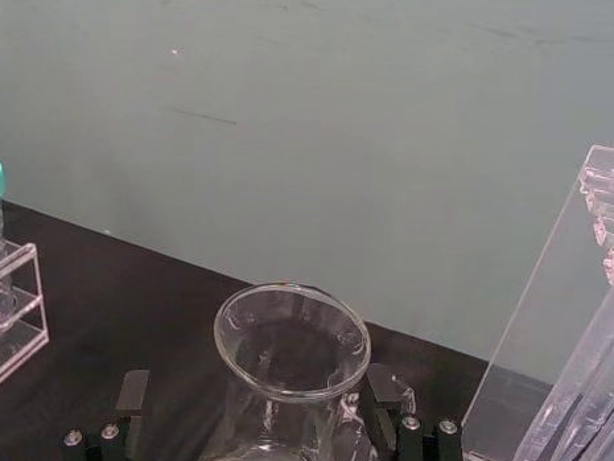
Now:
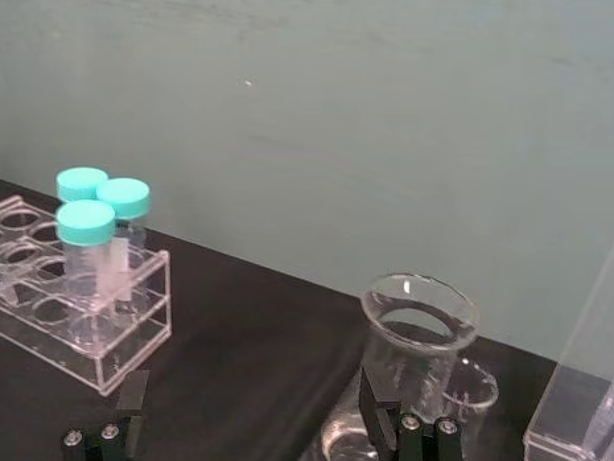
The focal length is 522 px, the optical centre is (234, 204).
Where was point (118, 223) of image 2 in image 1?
out of view
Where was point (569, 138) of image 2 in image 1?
[507, 115]
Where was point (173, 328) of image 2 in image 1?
[51, 333]
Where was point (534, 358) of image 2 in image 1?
[462, 358]
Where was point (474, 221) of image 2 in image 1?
[411, 202]
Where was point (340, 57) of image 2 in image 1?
[270, 24]
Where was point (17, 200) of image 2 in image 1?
out of view
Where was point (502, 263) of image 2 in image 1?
[438, 246]
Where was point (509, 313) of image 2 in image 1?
[444, 298]
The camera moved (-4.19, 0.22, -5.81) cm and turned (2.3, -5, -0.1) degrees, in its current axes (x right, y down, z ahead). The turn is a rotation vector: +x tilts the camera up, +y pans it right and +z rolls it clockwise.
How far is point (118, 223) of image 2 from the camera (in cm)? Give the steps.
Match in image 1: out of view, so can't triangulate
Depth ≈ 33.4 cm
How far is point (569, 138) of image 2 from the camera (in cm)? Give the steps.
Match in image 1: (507, 115)
Lens distortion: small
Corrected for the turn = (507, 115) rotated by (-2.3, 5, 0.1) degrees = (566, 133)
Parallax in y = 133 − 138 = -5 px, too small to triangulate
Depth ≈ 62.4 cm
